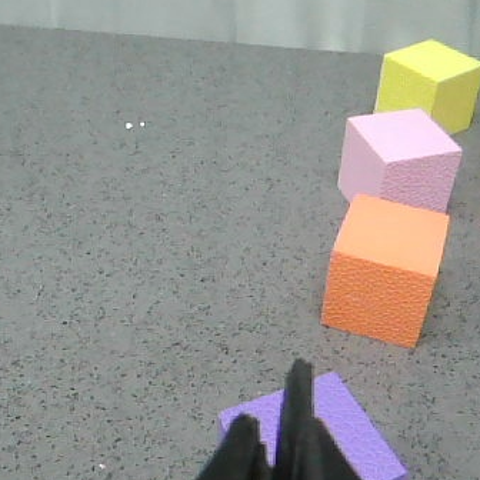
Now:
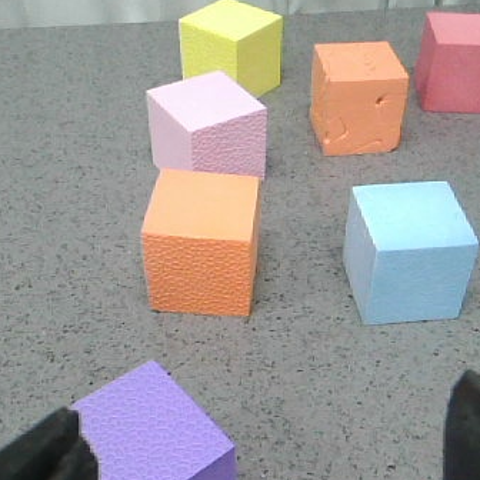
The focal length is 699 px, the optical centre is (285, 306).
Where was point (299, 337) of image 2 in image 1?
[462, 379]
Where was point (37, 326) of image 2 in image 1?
[216, 319]
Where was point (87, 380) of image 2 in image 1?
[256, 378]
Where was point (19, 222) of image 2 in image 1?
[210, 220]
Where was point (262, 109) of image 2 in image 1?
[457, 151]
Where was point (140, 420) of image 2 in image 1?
hidden
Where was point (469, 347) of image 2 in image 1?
out of view
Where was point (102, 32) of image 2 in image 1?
[302, 56]
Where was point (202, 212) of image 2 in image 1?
[392, 240]
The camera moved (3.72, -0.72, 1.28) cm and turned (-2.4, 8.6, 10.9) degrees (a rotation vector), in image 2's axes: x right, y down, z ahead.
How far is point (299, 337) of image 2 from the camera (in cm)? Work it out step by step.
In image 1: (462, 379)
Lens distortion: small
Corrected for the turn = (462, 379) rotated by (2.4, -8.6, -10.9) degrees = (361, 324)
Disparity in x = 361 - 299 = 62 px
Pixels from centre = 361 - 285 = 76 px
Depth = (focal length × move right - pixels from centre × move ahead) / disparity = (699 × 3.72 - 76 × 1.28) / 62 = (2600.28 - 97.28) / 62 = 2503 / 62 = 40.4 cm
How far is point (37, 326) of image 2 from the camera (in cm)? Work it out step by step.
In image 1: (216, 319)
Lens distortion: small
Corrected for the turn = (216, 319) rotated by (2.4, -8.6, -10.9) degrees = (109, 313)
Disparity in x = 109 - 37 = 72 px
Pixels from centre = 109 - 285 = -176 px
Depth = (focal length × move right - pixels from centre × move ahead) / disparity = (699 × 3.72 - (-176) × 1.28) / 72 = (2600.28 - (-225.28)) / 72 = 2825.56 / 72 = 39.2 cm
